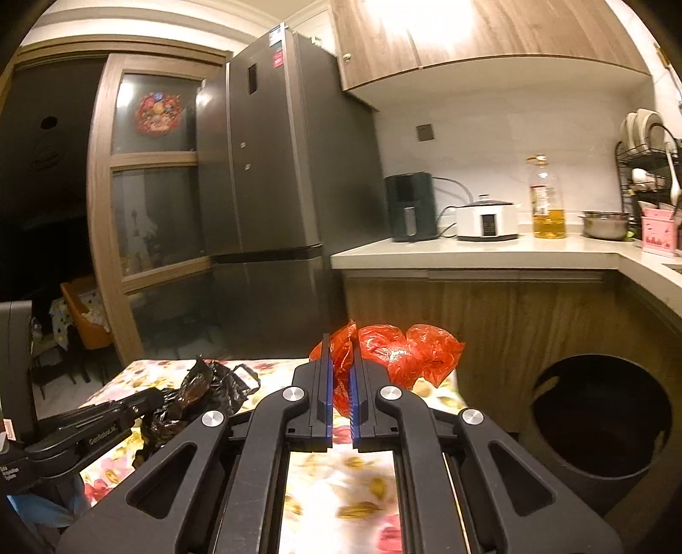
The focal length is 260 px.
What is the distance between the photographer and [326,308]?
939mm

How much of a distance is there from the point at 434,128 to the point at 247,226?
1.032m

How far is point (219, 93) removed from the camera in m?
0.928

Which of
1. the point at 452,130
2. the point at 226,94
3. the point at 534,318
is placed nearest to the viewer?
the point at 534,318

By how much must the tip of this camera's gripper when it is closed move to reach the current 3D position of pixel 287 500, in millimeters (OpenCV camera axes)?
(-56, 198, 73)

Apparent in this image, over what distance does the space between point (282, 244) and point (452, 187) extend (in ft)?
2.811

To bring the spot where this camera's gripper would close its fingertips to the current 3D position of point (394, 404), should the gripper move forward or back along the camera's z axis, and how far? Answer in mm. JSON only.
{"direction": "back", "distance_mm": 56}

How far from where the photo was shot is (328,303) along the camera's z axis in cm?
94.8

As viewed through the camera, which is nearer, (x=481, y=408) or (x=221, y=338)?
(x=481, y=408)

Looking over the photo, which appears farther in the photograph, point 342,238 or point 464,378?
point 342,238

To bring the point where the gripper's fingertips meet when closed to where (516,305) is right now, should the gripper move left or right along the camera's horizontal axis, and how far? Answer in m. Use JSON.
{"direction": "right", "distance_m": 0.527}

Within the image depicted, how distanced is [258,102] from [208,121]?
0.416 metres

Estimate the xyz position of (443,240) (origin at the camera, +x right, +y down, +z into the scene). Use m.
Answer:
(0.424, -0.154, 1.007)

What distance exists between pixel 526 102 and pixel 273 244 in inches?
53.81

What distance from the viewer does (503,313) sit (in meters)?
0.683

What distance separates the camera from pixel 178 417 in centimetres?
17.2

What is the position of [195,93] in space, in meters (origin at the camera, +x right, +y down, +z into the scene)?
(-0.874, -1.130, 1.123)

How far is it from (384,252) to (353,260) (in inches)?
4.34

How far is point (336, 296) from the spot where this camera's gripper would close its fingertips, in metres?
0.855

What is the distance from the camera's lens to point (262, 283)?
3.393ft

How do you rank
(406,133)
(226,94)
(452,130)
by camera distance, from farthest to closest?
(406,133)
(452,130)
(226,94)

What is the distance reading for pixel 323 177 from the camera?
917 mm

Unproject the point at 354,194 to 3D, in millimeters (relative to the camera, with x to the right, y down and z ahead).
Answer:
(67, -363, 1099)

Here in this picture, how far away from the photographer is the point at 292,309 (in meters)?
0.975

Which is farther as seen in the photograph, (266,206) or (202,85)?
(202,85)

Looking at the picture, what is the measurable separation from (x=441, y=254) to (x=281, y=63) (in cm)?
89.0

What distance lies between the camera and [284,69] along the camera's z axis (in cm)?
71.7
